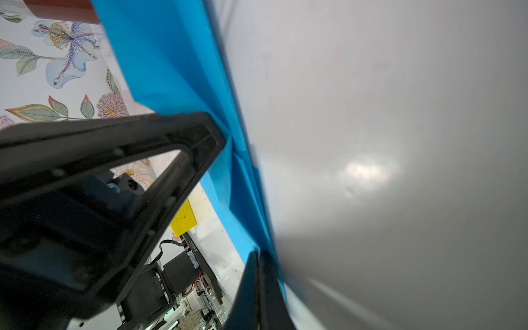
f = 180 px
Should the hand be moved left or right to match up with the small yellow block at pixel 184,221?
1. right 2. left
2
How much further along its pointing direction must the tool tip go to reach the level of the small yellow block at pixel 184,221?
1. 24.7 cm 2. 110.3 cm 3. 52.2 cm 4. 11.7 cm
4
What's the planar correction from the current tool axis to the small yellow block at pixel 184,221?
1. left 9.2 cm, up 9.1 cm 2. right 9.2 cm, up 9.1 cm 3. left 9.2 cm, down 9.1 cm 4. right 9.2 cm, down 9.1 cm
3
